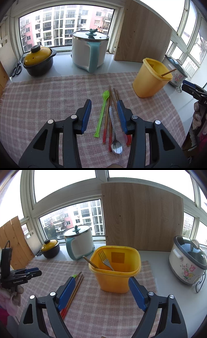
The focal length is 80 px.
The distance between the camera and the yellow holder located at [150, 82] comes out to 9.6 in.
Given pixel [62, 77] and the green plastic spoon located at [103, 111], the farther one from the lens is pixel [62, 77].
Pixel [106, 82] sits 13.0 in from the camera.
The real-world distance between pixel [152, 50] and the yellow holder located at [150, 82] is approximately 16.5 in.
